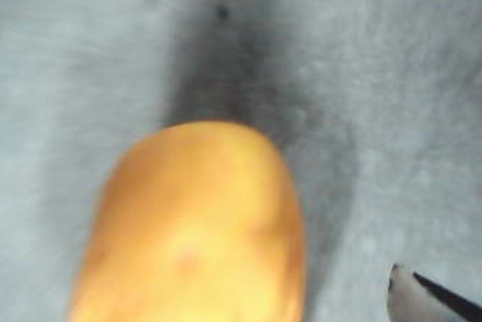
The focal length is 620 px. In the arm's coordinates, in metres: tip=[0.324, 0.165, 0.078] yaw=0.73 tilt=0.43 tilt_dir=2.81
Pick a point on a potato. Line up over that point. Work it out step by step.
Potato: pixel (185, 317)
Where the gripper would land: (187, 270)
Gap right in the image ≈ 0.000 m
Gap up in the image ≈ -0.011 m
Image right, in the arm's axes = (cos(yaw), sin(yaw)) = (cos(0.73), sin(0.73)) = (0.745, 0.667)
Image up, in the arm's axes = (-sin(yaw), cos(yaw)) = (-0.667, 0.745)
Move = gap right × image right + gap up × image up = 0.000 × (0.745, 0.667) + (-0.011) × (-0.667, 0.745) = (0.007, -0.008) m
New position = tip + move = (0.324, 0.165) + (0.007, -0.008) = (0.331, 0.157) m
Length of the move = √(0.007² + (-0.008)²) = 0.011 m
Lined up already (within 0.02 m)? 0.011 < 0.02, so yes
